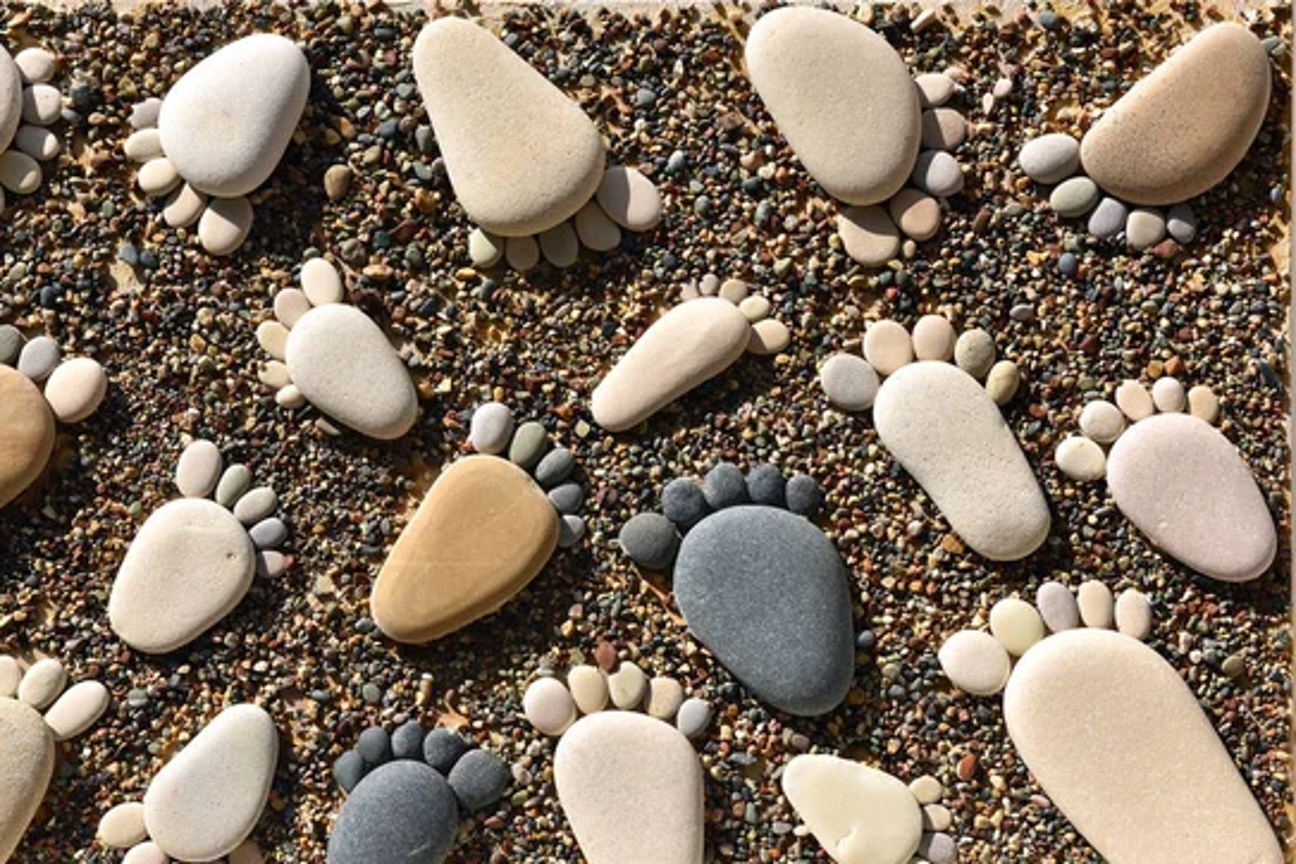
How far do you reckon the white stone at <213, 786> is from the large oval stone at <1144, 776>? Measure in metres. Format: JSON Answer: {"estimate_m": 0.297}
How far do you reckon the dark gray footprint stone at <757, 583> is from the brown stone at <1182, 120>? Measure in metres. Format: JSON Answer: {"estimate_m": 0.202}
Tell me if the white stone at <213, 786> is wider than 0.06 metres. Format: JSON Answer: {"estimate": false}
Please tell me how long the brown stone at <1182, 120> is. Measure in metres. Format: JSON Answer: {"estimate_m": 0.068}
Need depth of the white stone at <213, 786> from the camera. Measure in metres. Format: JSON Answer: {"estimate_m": 0.505}
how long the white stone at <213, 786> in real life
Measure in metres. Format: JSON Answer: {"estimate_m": 0.055}
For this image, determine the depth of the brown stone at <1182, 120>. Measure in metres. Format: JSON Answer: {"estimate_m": 0.504}
